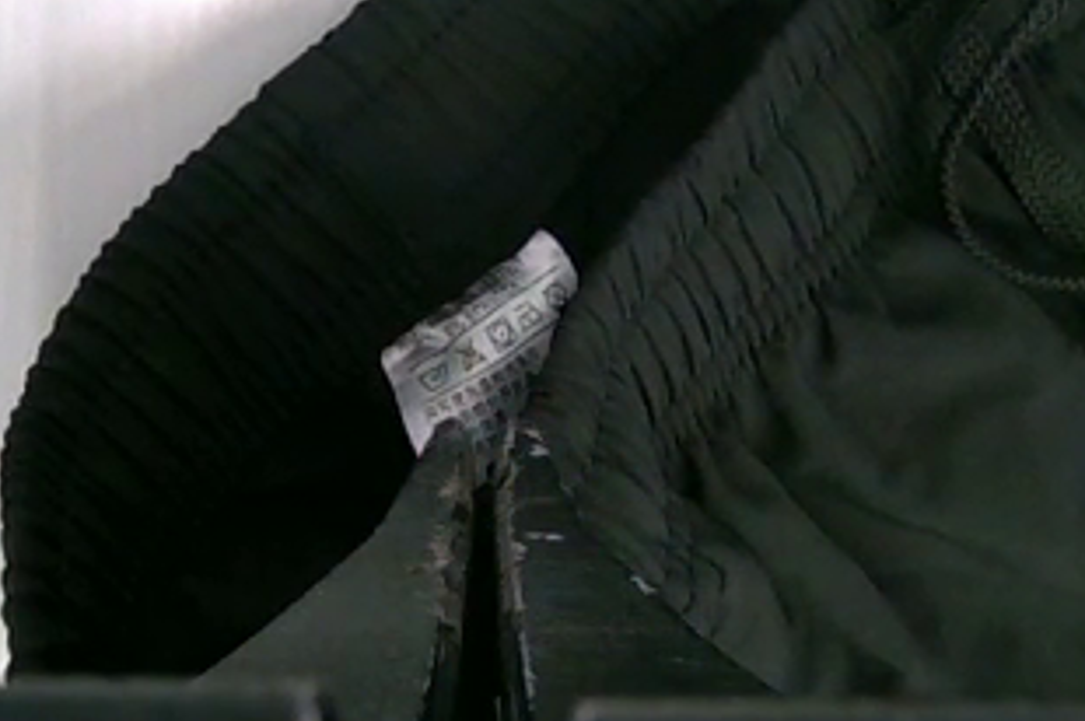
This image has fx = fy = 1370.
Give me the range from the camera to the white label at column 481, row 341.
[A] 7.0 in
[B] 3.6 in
A
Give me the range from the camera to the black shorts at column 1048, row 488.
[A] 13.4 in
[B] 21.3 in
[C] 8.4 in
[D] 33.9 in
C
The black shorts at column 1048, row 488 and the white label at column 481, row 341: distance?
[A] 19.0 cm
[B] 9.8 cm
B
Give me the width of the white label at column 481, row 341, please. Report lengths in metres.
0.014 m
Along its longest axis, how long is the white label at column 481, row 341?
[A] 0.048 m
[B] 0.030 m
B
